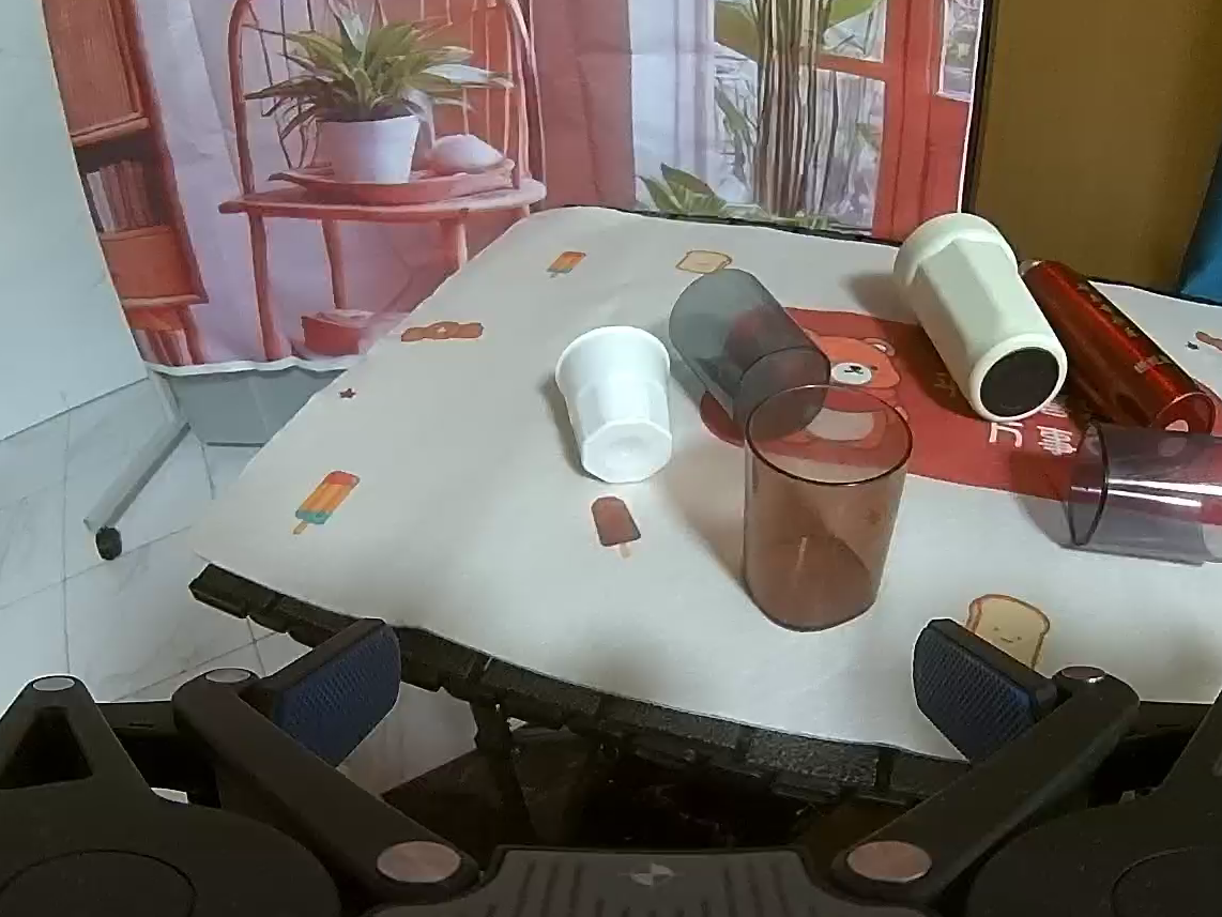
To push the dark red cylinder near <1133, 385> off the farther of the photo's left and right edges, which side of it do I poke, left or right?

right

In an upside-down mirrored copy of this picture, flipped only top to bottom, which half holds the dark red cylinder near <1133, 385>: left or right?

right

